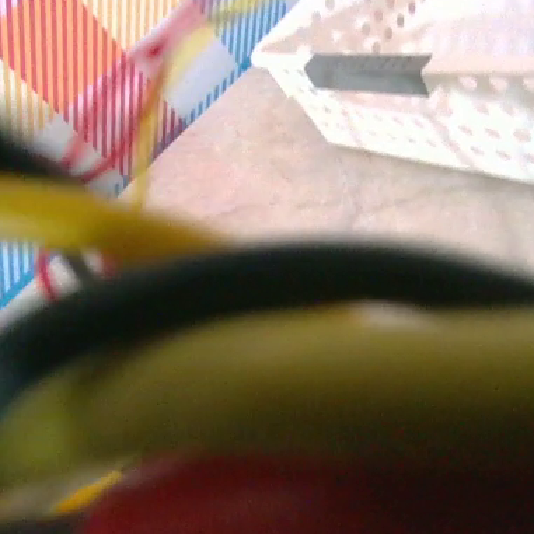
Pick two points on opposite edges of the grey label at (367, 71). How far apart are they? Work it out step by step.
Real size ≈ 1.6 cm
Opposite edges: (367, 55), (367, 91)
Apparent size = 91 − 55 = 36 px
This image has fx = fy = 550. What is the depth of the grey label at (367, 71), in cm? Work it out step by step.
Depth = focal length × real size / apparent size = 550 × 1.6 / 36 = 24.4 cm
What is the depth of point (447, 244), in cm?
27.3
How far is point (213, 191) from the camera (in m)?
0.425
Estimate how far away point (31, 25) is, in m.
0.479
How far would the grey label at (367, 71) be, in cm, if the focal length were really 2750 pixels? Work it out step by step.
Depth = focal length × real size / apparent size = 2750 × 1.6 / 36 = 122.2 cm
